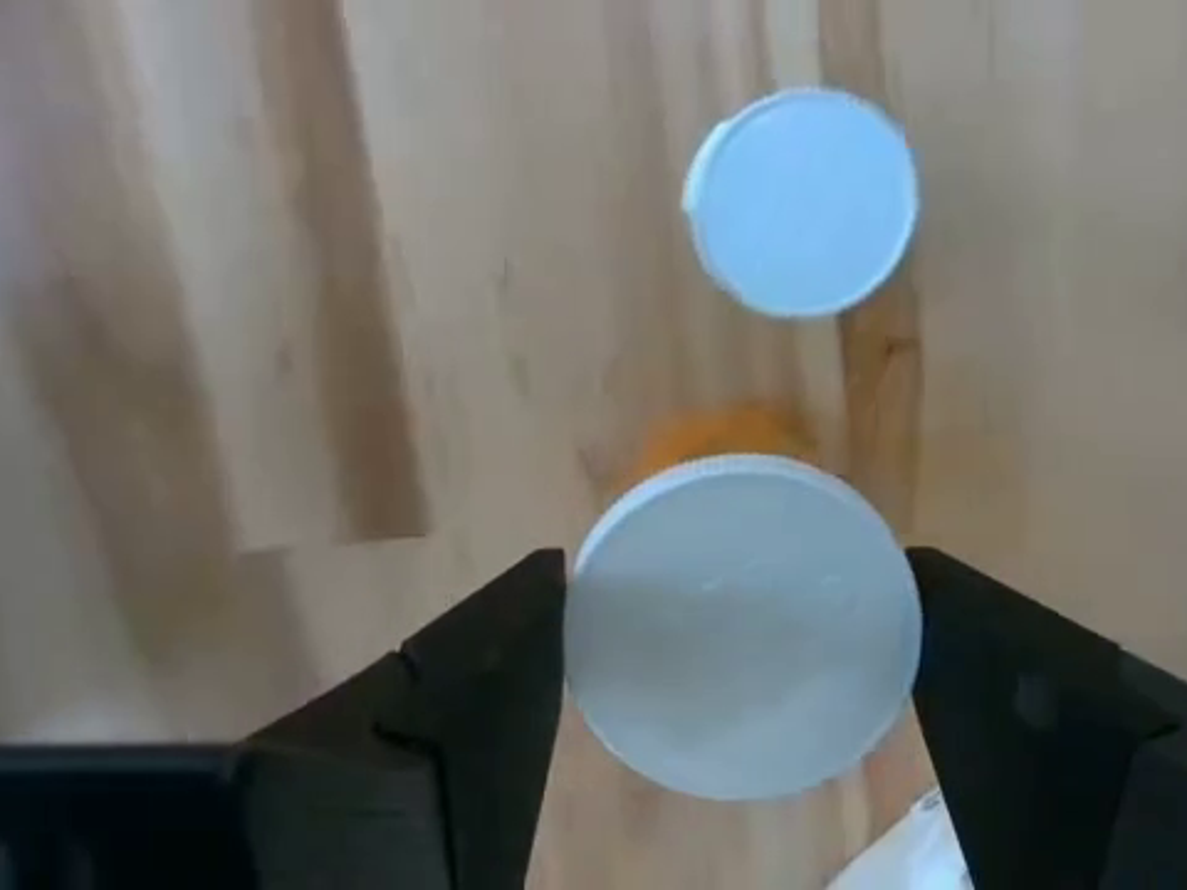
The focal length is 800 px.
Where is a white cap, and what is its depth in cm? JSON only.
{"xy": [802, 199], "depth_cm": 9.7}
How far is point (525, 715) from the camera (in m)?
0.09
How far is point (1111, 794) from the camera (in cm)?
6.2
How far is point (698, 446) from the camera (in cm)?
16.4
